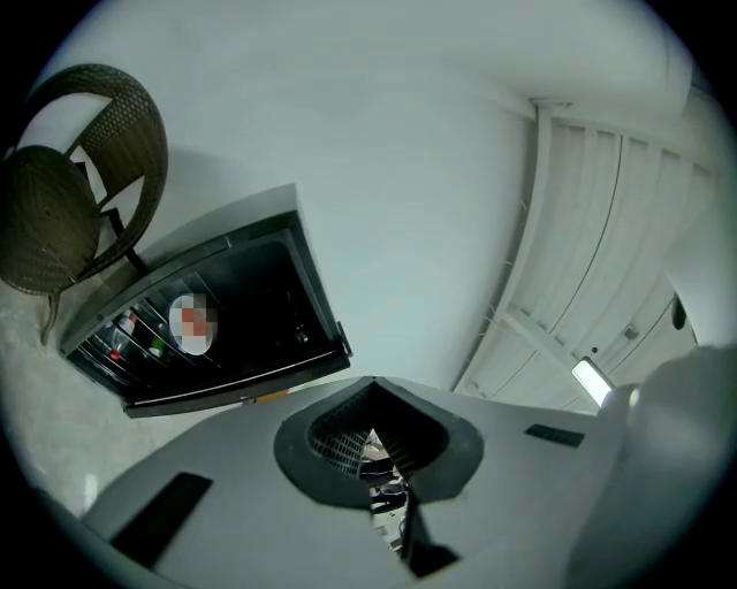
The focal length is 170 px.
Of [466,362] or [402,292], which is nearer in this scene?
[402,292]

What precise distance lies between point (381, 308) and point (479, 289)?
3.437 ft

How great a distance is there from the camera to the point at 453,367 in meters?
2.553

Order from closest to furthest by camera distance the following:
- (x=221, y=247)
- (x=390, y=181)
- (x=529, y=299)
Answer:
(x=221, y=247)
(x=390, y=181)
(x=529, y=299)

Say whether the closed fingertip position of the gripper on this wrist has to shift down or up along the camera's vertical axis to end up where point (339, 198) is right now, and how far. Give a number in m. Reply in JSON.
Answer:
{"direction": "up", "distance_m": 0.494}

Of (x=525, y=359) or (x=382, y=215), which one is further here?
(x=525, y=359)

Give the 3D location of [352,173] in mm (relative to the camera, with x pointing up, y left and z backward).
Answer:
(542, 75, -685)

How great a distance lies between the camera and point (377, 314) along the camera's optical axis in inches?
49.34

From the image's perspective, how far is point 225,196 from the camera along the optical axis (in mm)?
547

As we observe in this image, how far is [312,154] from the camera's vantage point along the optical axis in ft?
1.926

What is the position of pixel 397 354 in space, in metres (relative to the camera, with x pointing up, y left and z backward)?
(-0.623, -0.285, -1.688)

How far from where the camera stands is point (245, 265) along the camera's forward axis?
51.6 cm

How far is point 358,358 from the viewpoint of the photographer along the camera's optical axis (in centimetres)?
150.0

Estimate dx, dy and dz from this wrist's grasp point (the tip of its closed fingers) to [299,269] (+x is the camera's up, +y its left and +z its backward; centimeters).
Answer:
(9.4, 12.8, -17.5)

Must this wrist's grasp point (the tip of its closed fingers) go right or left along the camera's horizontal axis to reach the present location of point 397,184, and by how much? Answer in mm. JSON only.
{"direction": "right", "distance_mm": 132}

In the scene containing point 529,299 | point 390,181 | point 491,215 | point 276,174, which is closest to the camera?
point 276,174

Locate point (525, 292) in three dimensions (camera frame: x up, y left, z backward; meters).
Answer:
(0.009, -1.702, -1.519)

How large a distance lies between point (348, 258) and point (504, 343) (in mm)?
2333

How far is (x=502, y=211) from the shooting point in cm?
107.7

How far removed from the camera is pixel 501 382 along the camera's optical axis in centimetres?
213.2

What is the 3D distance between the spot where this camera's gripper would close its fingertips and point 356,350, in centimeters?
138.3

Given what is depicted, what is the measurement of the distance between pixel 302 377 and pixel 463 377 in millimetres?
3336

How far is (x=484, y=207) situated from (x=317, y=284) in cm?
127.4

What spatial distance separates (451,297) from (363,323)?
2.685 feet

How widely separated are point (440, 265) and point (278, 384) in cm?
117.2

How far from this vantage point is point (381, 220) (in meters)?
0.863

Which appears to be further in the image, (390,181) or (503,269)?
(503,269)
